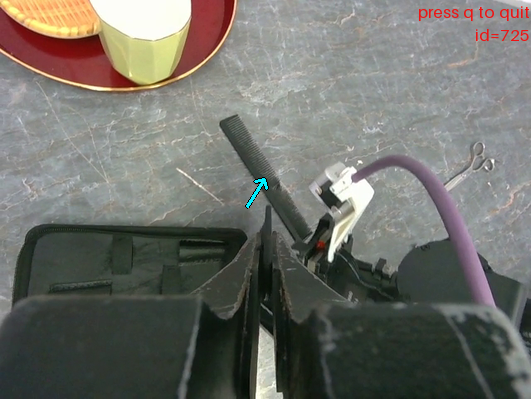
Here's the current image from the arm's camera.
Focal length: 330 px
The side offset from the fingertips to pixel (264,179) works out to 0.006m to the left.
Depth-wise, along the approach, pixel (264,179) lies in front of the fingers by 0.204m.
